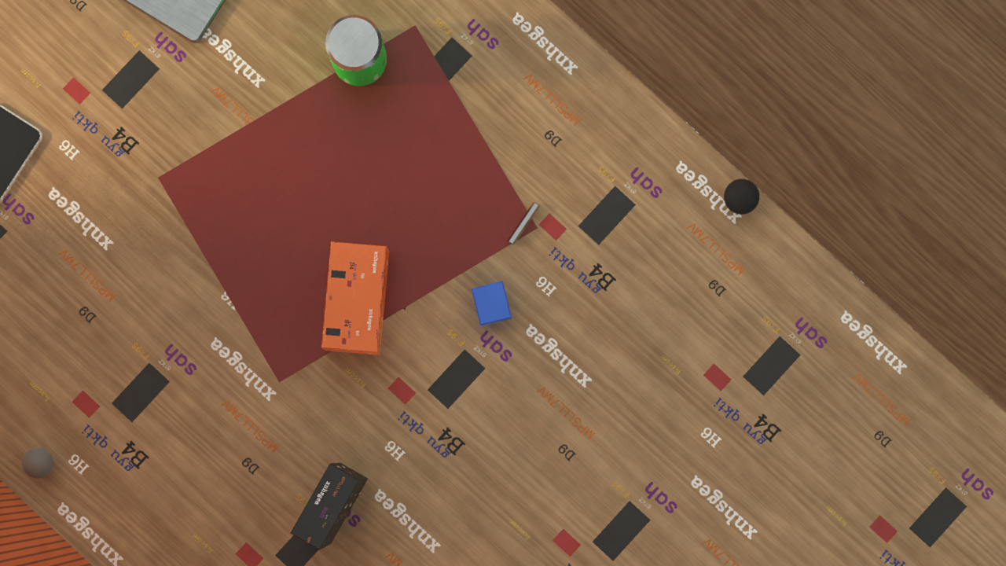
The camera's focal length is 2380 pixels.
<question>The ball at x=38, y=462 is how far from the surface at x=438, y=394? Answer in a sentence.</question>
<answer>They're about 0.48 metres apart.</answer>
<question>How far is the box at x=355, y=298 from me, looking through this camera? Tell me briefly.</question>
<answer>2.80 metres or so.</answer>
<question>Estimate depth: the surface at x=200, y=14. Tell me briefly.</question>
<answer>Roughly 2.88 metres.</answer>
<question>distance camera the ball at x=38, y=462
Answer in a sentence.</question>
<answer>The depth is 2.82 metres.</answer>
